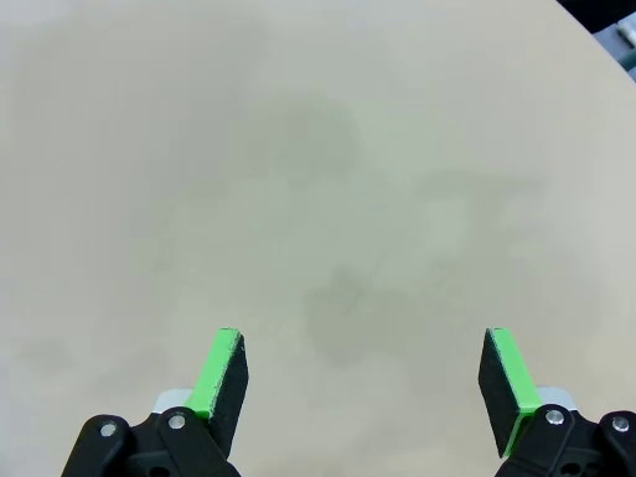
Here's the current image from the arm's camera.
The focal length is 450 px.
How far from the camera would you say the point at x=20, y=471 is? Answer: 0.236 meters
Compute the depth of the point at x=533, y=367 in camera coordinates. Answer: 0.276 meters
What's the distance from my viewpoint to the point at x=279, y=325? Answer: 0.264 meters
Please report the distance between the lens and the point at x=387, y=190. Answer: 0.278 meters
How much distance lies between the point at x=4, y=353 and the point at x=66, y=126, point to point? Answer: 0.158 meters
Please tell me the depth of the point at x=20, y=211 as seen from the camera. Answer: 0.254 meters
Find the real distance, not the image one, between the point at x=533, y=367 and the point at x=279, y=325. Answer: 0.175 meters
